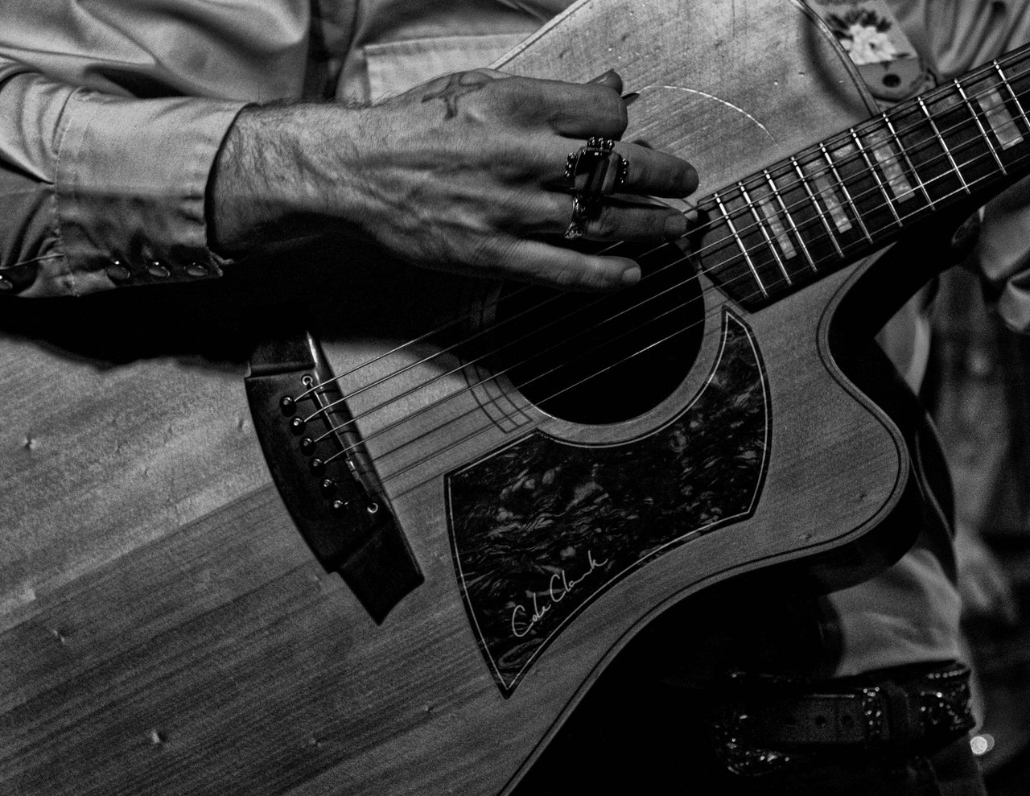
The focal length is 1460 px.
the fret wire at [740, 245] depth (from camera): 73.9cm
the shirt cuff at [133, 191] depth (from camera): 71.6cm
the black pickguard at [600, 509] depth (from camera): 74.9cm
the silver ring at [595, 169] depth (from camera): 68.7cm
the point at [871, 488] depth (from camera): 74.4cm
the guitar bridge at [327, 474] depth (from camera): 74.7cm
